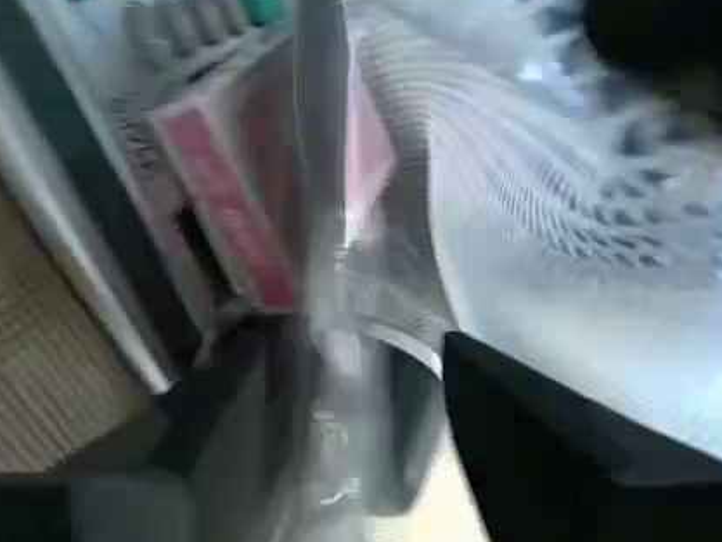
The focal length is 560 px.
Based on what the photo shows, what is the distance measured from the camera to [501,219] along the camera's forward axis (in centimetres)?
13.2

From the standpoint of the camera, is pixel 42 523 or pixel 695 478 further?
pixel 695 478

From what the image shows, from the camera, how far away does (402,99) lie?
0.404ft

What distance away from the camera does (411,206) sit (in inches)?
4.87

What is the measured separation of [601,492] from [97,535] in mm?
49

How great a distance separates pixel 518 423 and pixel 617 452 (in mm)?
15

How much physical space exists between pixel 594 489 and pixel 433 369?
0.06 meters

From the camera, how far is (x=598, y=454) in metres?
0.06

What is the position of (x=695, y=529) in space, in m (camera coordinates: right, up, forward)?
(0.028, -0.021, 0.049)

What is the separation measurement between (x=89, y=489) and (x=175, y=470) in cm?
2.1

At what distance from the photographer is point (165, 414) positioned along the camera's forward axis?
0.227ft

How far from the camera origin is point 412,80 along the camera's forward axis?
0.12 m

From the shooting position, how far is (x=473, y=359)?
92 mm

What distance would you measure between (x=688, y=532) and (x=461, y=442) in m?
0.05

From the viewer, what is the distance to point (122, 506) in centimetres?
4.2

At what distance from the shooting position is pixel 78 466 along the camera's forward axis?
5.6 cm

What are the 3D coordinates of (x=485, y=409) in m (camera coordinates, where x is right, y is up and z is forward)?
(0.019, -0.021, 0.087)

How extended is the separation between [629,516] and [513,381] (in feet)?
0.09

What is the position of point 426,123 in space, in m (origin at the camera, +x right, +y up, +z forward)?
(0.014, 0.032, 0.124)
